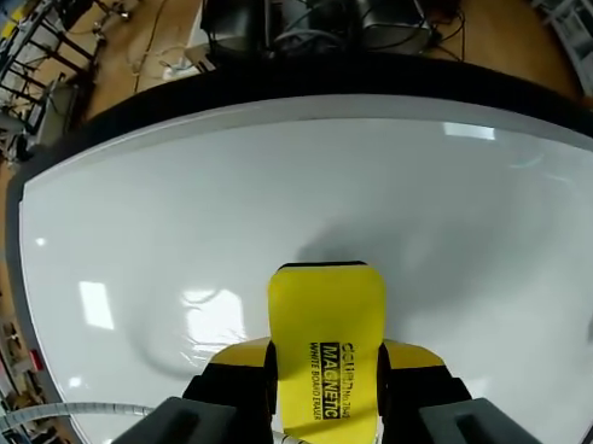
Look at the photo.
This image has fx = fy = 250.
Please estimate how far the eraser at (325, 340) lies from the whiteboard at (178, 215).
12.0 cm.
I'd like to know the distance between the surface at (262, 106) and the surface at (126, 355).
22.5 cm.
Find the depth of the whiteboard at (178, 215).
15.4 cm.
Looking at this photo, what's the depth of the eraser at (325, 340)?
8.9 cm.
